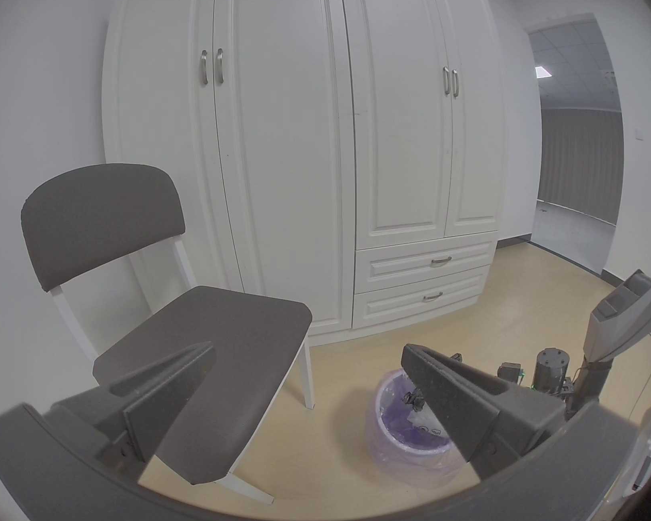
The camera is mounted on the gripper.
The spot at pixel [434, 154] has a depth from the camera of 25 inches.
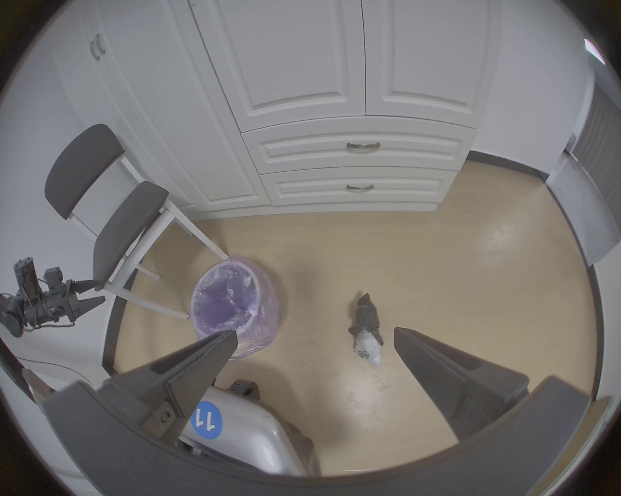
The spot at pixel [204, 129] has a depth from the camera of 18 inches.
